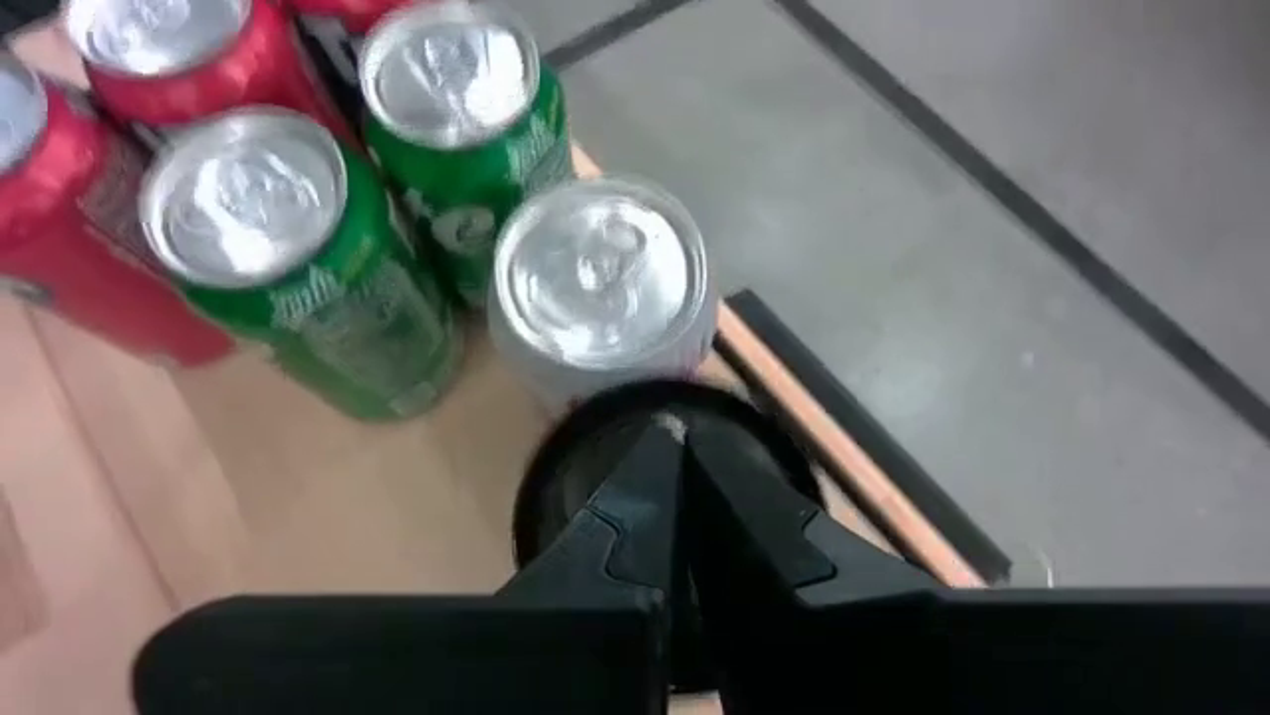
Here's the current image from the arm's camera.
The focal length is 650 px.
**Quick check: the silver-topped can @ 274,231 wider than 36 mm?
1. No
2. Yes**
2. Yes

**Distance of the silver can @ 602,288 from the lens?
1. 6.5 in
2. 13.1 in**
1. 6.5 in

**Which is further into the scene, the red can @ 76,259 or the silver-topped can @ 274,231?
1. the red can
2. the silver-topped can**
1. the red can

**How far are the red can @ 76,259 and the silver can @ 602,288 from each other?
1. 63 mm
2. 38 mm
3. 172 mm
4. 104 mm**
3. 172 mm

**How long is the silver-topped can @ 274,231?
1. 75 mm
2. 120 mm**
2. 120 mm

